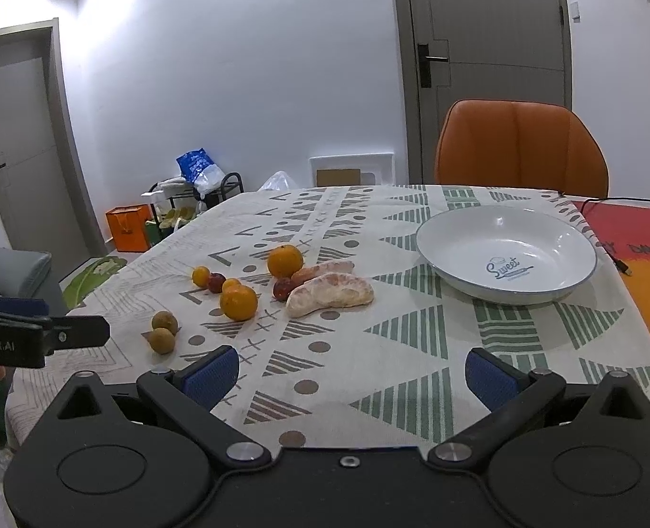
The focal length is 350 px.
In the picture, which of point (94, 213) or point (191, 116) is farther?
point (94, 213)

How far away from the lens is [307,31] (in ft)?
5.166

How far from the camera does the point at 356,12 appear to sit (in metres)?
1.463

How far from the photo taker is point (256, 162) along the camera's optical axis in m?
2.025

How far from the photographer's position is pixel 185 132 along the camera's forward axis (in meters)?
2.050

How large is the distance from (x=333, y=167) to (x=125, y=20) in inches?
73.67

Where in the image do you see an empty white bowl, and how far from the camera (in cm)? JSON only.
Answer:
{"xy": [507, 255], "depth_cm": 38.3}

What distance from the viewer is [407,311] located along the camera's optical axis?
326 millimetres

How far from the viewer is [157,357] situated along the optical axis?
1.028ft

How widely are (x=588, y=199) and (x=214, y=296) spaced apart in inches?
25.94

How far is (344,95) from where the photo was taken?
5.597 feet

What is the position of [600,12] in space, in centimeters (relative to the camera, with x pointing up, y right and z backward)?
(102.8, 108.1, -81.4)

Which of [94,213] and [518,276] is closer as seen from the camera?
[518,276]

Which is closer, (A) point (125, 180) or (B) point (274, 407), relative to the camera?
(B) point (274, 407)

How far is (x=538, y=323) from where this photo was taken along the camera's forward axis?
11.05 inches

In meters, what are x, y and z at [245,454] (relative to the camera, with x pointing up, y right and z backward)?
(-0.034, -0.015, -0.056)

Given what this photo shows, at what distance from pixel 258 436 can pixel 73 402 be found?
0.179 m

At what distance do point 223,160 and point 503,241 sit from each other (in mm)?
1975
